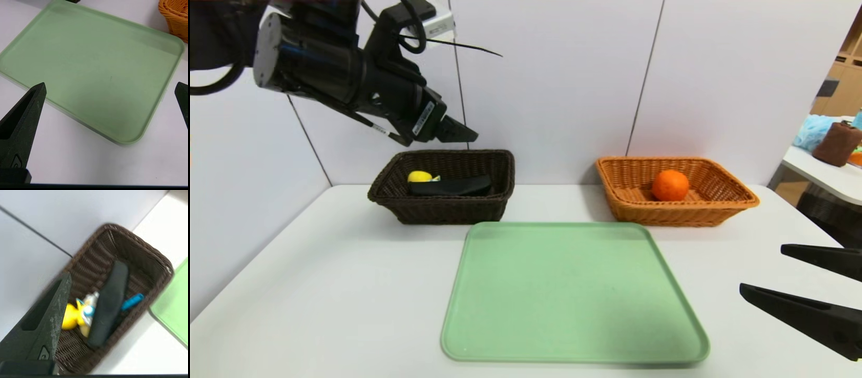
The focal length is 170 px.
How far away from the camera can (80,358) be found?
1.203ft

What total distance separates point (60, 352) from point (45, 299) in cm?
29.9

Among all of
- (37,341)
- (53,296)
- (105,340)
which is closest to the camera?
(37,341)

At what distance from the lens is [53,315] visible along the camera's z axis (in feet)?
0.298

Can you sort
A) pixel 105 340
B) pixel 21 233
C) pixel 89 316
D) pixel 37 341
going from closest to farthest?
pixel 37 341 → pixel 21 233 → pixel 105 340 → pixel 89 316

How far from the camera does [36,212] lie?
28.7 centimetres

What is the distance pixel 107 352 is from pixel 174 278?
8.64 inches

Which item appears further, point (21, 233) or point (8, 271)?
point (8, 271)

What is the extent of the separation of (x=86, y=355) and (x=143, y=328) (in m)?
0.139

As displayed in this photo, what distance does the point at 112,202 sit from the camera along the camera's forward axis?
35.8cm

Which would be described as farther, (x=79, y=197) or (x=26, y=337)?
(x=79, y=197)

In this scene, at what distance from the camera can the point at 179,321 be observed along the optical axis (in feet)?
1.091

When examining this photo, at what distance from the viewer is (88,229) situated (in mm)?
369

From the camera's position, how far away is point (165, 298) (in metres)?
0.360

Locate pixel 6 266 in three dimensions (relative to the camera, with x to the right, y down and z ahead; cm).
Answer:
(-15.1, -3.0, 31.9)

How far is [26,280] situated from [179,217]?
0.391m

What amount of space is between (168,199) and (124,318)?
0.338m

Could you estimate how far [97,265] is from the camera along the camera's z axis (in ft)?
1.386

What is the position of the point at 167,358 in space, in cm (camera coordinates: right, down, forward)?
(15.1, 15.5, 32.8)

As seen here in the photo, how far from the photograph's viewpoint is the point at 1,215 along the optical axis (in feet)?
0.862

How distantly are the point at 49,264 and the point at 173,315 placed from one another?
11.28 inches

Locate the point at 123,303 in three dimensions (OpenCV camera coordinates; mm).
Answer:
(71, 45, 388)

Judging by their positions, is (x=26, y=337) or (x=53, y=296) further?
(x=53, y=296)
